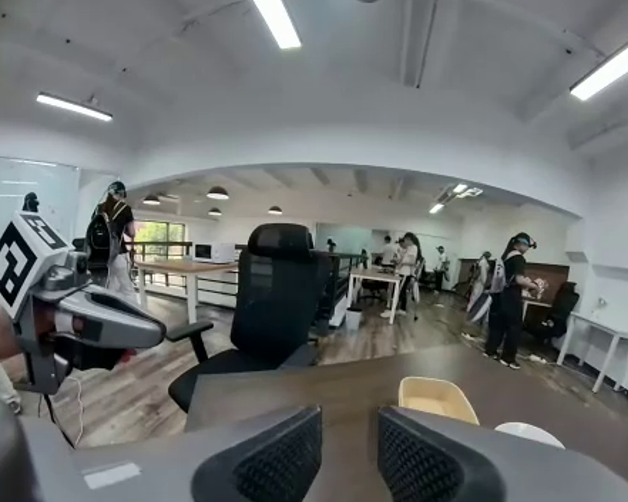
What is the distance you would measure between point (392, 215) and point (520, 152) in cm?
376.6

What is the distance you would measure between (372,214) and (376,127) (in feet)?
11.339

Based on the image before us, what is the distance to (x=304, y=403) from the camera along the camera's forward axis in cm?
33.4

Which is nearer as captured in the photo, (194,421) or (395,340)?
(194,421)

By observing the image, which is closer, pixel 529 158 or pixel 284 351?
pixel 284 351

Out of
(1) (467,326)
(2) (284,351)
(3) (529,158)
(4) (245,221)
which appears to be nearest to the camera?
(2) (284,351)

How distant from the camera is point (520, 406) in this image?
0.257 m

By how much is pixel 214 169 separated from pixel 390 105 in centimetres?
266.8

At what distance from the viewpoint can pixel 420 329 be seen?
300.0cm

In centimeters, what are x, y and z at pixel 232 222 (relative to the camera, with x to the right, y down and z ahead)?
(-235.5, -86.0, 633.1)

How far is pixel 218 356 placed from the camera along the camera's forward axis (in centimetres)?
102.3

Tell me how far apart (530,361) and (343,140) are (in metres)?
3.834

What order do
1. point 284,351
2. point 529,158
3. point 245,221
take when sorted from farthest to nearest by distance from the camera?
point 245,221 → point 529,158 → point 284,351

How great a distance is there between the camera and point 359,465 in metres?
0.195

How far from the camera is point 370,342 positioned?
2447 millimetres

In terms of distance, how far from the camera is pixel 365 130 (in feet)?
8.714

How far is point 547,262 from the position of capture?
2519 mm

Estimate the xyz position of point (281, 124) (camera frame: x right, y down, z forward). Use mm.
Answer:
(-483, -1761, 2923)

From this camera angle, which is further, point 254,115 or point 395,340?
point 254,115

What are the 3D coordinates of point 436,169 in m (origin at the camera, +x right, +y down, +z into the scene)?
(1.496, -1.089, 2.457)

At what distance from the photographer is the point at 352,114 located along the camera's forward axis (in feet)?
8.824

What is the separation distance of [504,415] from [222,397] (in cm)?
55.9

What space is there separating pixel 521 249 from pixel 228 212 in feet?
22.178
